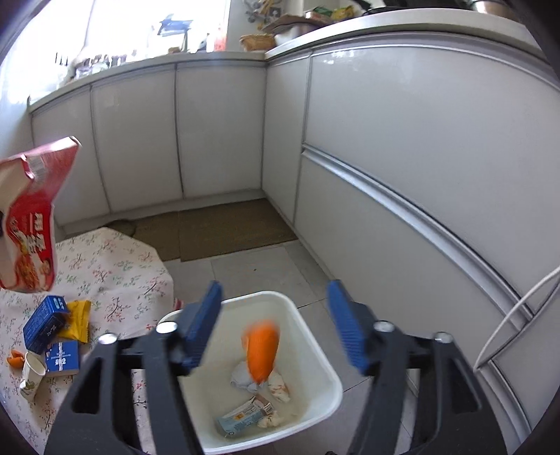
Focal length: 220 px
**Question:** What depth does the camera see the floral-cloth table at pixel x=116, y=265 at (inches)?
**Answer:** roughly 15.0 inches

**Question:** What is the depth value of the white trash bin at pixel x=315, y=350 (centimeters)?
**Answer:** roughly 26.0 centimeters

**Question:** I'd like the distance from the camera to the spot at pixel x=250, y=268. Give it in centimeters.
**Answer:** roughly 75.1 centimeters

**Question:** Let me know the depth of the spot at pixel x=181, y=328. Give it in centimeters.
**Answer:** roughly 7.3 centimeters

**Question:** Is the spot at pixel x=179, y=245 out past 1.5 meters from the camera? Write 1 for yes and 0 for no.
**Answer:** 0

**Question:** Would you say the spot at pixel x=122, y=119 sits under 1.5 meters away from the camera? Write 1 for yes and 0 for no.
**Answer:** 1

